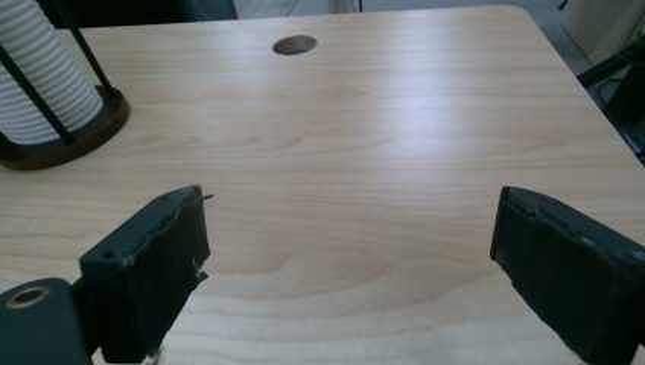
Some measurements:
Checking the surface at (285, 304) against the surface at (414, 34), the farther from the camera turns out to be the surface at (414, 34).
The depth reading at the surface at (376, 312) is 15.2 cm.
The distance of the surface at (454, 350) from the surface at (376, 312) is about 3.5 cm.
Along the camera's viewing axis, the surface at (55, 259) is 19.2 cm out.
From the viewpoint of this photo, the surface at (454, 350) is 13.8 cm away.
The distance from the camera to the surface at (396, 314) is 15.1 cm.
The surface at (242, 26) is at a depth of 41.9 cm.
